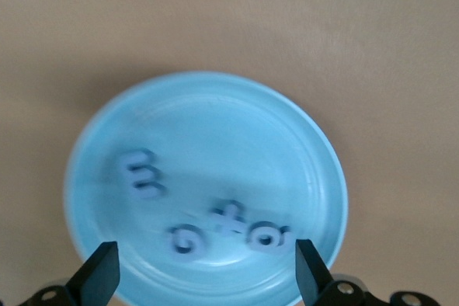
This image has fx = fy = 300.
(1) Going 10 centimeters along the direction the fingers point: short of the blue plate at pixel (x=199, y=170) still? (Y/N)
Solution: N.
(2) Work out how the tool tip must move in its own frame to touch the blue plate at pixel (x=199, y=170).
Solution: 0.9 centimeters to the left, then 2.8 centimeters up, then 6.3 centimeters forward.
